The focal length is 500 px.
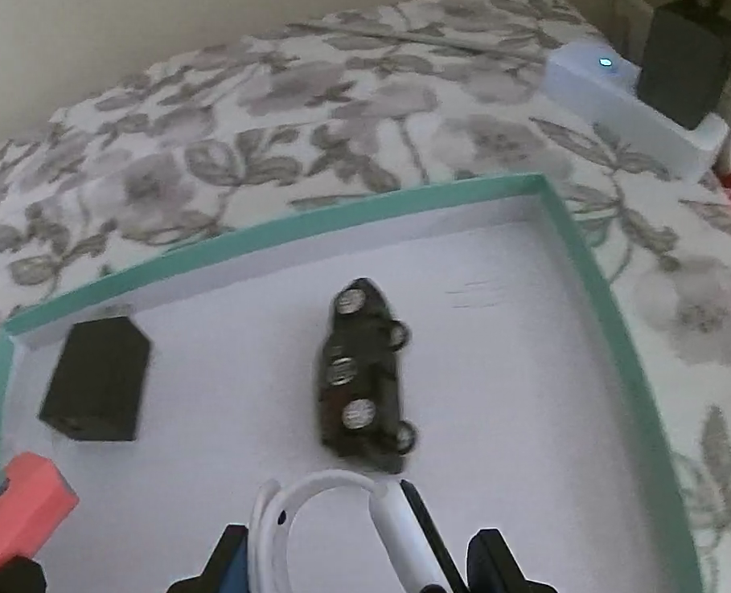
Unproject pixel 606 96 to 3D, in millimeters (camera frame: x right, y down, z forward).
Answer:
(139, -126, 252)

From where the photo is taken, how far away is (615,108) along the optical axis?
253 millimetres

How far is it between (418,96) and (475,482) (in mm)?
236

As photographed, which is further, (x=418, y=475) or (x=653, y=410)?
(x=418, y=475)

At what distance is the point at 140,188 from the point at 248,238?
12.5cm

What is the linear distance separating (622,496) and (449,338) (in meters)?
0.094

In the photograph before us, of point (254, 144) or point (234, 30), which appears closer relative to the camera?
point (254, 144)

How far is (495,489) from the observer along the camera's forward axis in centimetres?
16.5

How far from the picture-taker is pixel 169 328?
22.7cm

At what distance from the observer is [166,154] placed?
29.3cm

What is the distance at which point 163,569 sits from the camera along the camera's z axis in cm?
16.4

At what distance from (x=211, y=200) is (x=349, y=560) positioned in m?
0.210

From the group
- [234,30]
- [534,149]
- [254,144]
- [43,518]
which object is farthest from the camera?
[234,30]

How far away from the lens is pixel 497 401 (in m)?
0.183

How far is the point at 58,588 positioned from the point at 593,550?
9.04 inches

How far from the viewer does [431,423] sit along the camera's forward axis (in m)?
0.182

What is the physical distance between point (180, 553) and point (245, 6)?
458 millimetres

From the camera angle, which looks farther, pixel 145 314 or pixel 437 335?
pixel 145 314

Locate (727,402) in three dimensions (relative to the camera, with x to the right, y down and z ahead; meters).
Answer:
(0.157, 0.036, 0.169)

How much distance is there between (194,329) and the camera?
0.224 m

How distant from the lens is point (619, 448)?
0.164 metres

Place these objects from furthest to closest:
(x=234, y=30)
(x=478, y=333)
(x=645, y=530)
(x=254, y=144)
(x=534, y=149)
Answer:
1. (x=234, y=30)
2. (x=254, y=144)
3. (x=534, y=149)
4. (x=478, y=333)
5. (x=645, y=530)

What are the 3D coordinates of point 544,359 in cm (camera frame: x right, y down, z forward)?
(7.2, 2.3, 19.0)
